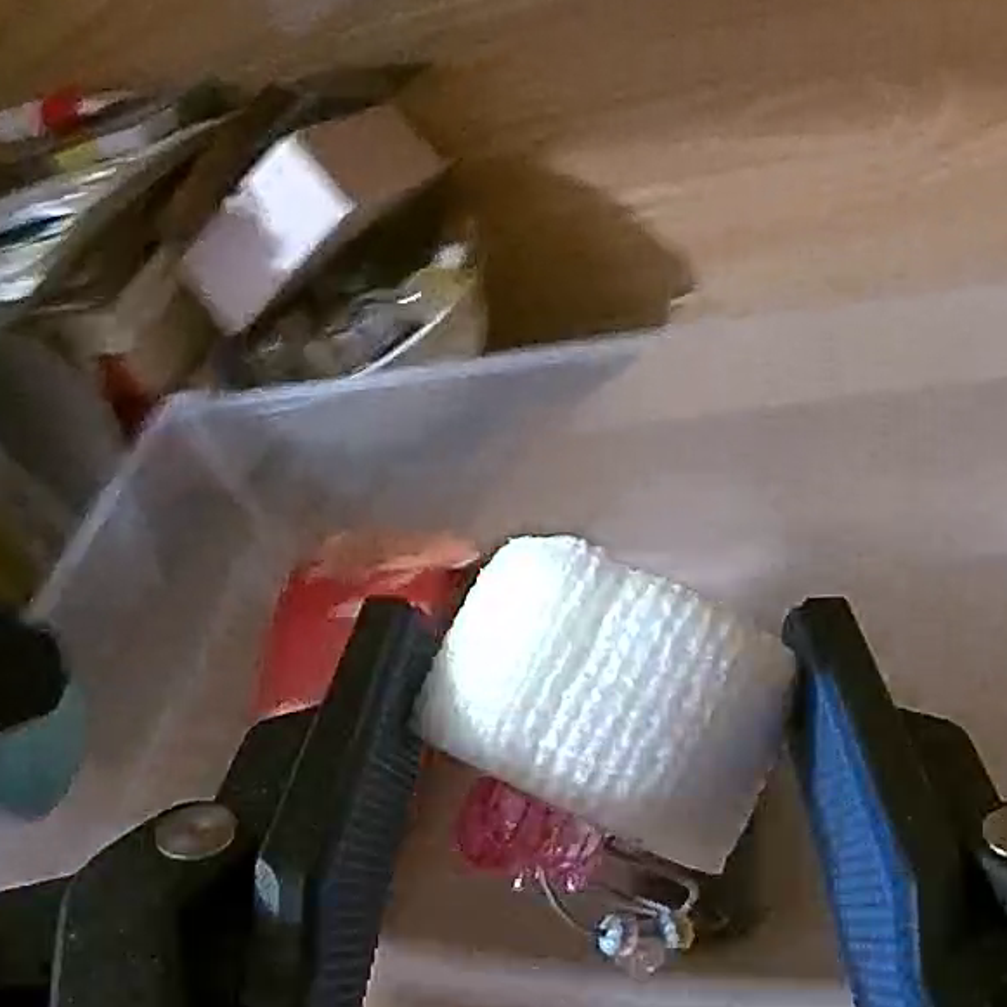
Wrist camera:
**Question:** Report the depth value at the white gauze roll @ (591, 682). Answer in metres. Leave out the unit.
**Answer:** 0.102

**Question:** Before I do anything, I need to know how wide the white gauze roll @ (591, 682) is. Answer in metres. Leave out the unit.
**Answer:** 0.025

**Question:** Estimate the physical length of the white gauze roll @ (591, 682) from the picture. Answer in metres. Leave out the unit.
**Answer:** 0.037

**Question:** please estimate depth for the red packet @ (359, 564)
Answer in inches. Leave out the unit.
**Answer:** 11.7

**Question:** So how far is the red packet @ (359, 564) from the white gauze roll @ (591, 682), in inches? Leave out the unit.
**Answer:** 8.2

